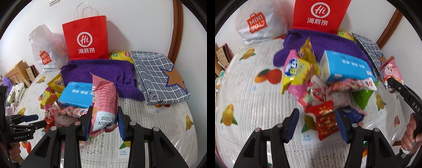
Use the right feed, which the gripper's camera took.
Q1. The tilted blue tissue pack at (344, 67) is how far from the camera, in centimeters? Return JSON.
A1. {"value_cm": 17.3}

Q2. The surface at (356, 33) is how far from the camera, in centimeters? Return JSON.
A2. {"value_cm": 41.8}

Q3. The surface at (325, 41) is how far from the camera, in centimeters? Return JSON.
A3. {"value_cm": 32.2}

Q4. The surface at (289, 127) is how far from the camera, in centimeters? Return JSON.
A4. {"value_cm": 6.7}

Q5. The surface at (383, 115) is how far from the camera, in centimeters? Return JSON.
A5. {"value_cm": 20.1}

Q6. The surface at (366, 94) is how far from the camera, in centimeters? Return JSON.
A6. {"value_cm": 17.6}

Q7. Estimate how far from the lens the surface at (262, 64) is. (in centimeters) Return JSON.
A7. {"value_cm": 19.6}

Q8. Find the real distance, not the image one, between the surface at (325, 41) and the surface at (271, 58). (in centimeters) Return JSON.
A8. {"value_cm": 24.8}

